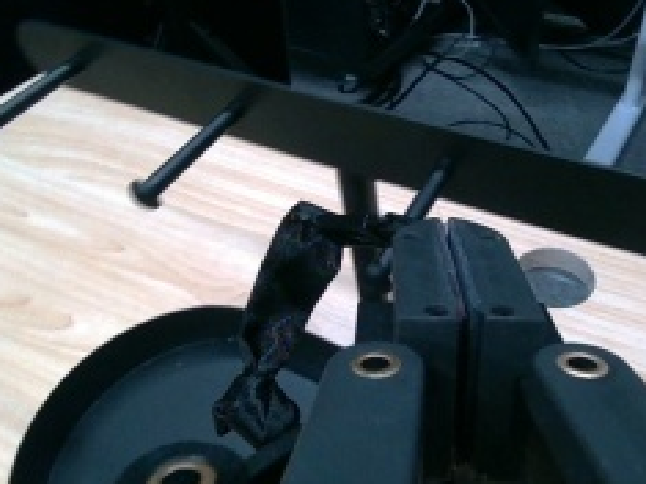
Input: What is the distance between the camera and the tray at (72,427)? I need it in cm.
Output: The depth is 32.7 cm.
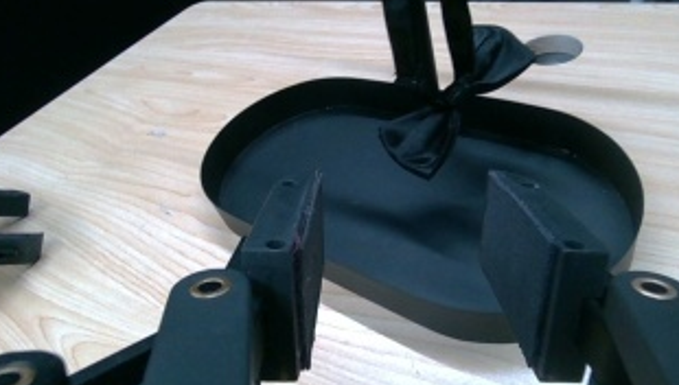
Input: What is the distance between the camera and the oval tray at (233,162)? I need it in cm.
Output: The depth is 39.2 cm.
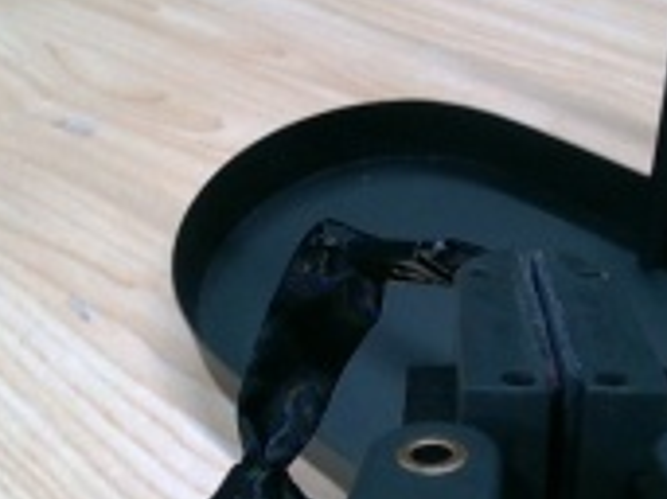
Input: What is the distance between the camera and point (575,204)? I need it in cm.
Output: The depth is 33.0 cm.
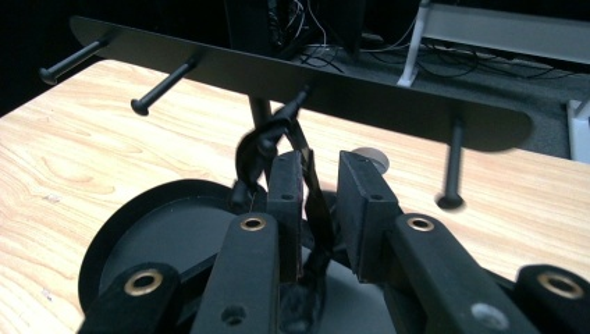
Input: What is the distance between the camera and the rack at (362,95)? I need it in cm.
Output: The depth is 13.0 cm.
